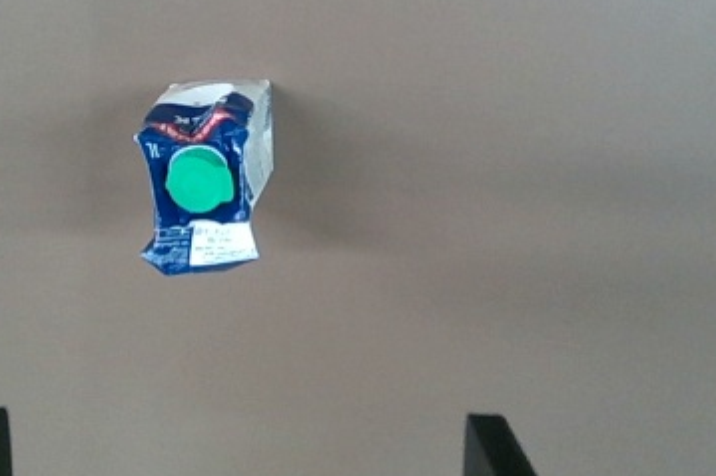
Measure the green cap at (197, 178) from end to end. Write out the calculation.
Real size ≈ 3.4 cm
Endpoints: (183, 150), (213, 209)
Size in the image = √((213 - 183)² + (209 - 150)²) = 66 px
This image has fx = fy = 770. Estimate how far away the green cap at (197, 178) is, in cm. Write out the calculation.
Depth = focal length × real size / size in the image = 770 × 3.4 / 66 = 39.7 cm
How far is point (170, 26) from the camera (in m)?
0.563
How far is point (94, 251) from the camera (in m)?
0.603
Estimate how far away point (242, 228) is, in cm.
39.8
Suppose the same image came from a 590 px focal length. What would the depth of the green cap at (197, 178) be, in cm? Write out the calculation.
Depth = focal length × real size / size in the image = 590 × 3.4 / 66 = 30.4 cm
